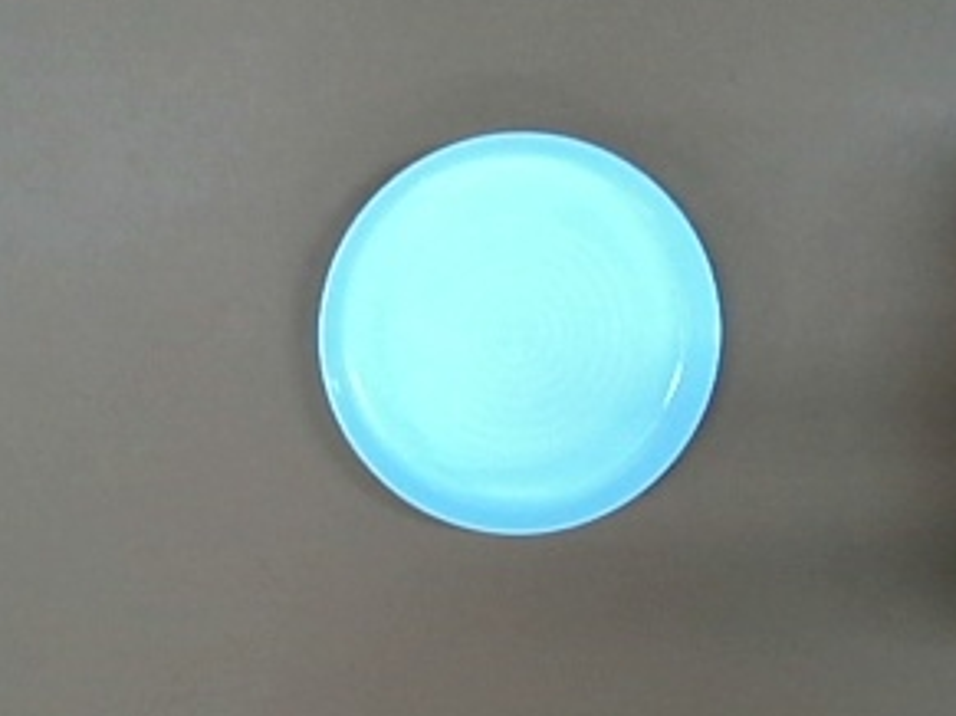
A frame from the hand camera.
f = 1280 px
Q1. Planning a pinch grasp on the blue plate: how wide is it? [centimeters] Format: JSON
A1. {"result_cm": 18.6}

